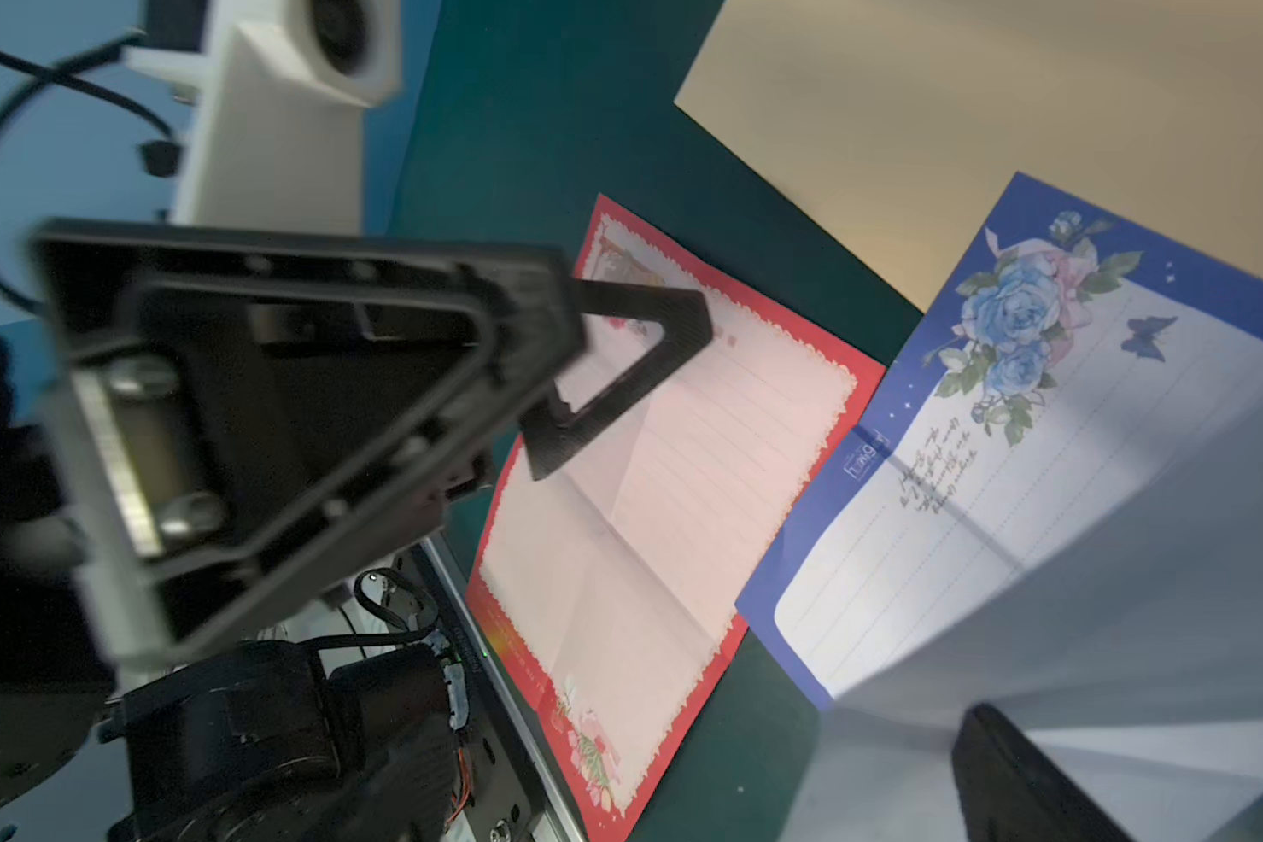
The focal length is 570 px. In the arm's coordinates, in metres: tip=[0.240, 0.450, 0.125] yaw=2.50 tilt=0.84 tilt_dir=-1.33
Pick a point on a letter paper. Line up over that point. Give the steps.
Letter paper: pixel (973, 493)
Where the gripper would land: (919, 610)
Offset right in the image ≈ 0.016 m
Offset up in the image ≈ 0.036 m
Image right, in the arm's axes = (cos(yaw), sin(yaw)) = (cos(2.50), sin(2.50)) = (-0.801, 0.598)
Image up, in the arm's axes = (-sin(yaw), cos(yaw)) = (-0.598, -0.801)
Move = offset right * image right + offset up * image up = 0.016 * (-0.801, 0.598) + 0.036 * (-0.598, -0.801) = (-0.034, -0.019) m
Goal = tip + move = (0.240, 0.450) + (-0.034, -0.019) = (0.206, 0.431) m
Distance to move = sqrt((-0.034)^2 + (-0.019)^2) = 0.039 m
Already lined up (within 0.02 m)? 0.039 >= 0.02, so no
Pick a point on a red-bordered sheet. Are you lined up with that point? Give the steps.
Red-bordered sheet: pixel (661, 493)
Where the gripper would land: (919, 610)
Offset right in the image ≈ -0.107 m
Offset up in the image ≈ 0.028 m
Image right, in the arm's axes = (cos(yaw), sin(yaw)) = (cos(2.50), sin(2.50)) = (-0.801, 0.598)
Image up, in the arm's axes = (-sin(yaw), cos(yaw)) = (-0.598, -0.801)
Move = offset right * image right + offset up * image up = -0.107 * (-0.801, 0.598) + 0.028 * (-0.598, -0.801) = (0.069, -0.086) m
Goal = tip + move = (0.240, 0.450) + (0.069, -0.086) = (0.309, 0.364) m
Distance to move = sqrt(0.069^2 + (-0.086)^2) = 0.110 m
Lined up (within 0.02 m)? 0.110 >= 0.02, so no
